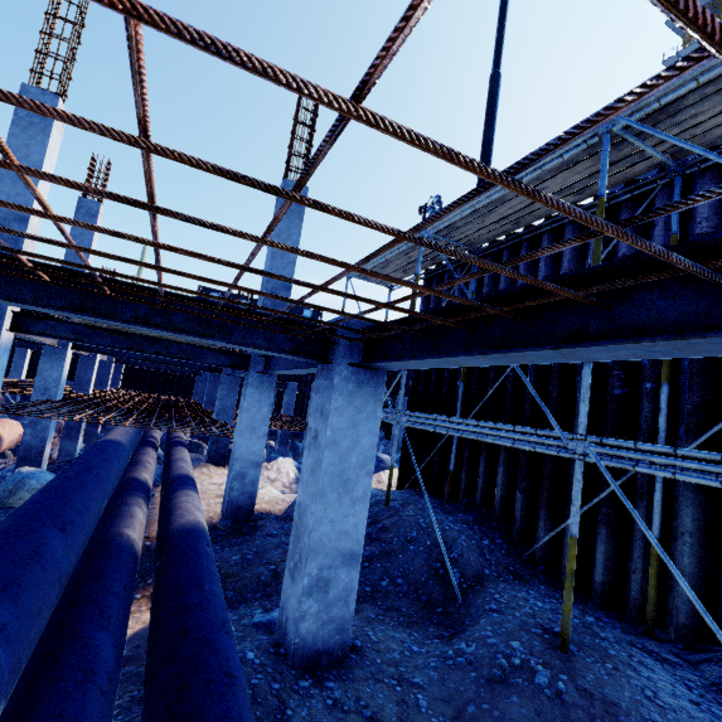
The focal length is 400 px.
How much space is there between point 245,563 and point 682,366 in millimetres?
7320

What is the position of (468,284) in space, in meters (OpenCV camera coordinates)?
(2.58, -1.86, 9.90)

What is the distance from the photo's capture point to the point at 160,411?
41.9 ft

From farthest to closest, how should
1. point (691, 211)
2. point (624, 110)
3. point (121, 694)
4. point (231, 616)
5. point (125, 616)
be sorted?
point (691, 211) → point (231, 616) → point (121, 694) → point (125, 616) → point (624, 110)

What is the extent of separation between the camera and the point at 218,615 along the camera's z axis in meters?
3.37

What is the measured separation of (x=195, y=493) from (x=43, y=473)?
591 centimetres

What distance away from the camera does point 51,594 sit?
245 cm

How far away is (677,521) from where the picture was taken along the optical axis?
521cm

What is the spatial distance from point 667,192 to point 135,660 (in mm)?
9000

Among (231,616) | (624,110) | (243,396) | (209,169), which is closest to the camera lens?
(624,110)

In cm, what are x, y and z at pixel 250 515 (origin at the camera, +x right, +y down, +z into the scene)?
(-240, 334, 858)

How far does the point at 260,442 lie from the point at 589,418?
6.26m

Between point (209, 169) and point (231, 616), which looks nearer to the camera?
point (209, 169)

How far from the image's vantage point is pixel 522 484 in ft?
23.9

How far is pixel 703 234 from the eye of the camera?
5478mm

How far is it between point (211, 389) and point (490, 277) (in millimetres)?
13256

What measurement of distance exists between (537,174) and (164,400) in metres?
19.0

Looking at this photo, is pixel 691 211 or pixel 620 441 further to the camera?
pixel 691 211

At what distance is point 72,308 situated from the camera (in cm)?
344

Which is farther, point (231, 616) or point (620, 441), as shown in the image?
point (231, 616)

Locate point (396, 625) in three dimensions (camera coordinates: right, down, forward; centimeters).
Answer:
(45, 342, 524)

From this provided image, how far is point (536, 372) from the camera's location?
7487 mm

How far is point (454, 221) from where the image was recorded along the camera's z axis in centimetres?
819
